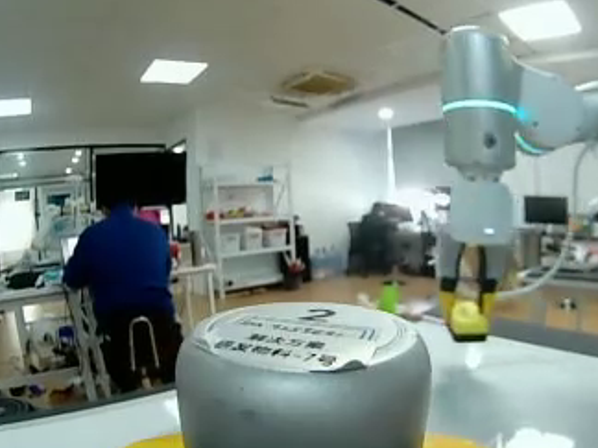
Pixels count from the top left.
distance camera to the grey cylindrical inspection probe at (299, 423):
0.2 feet.
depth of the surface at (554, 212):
13.5 feet.
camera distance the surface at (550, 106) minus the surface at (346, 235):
-18.2 feet.
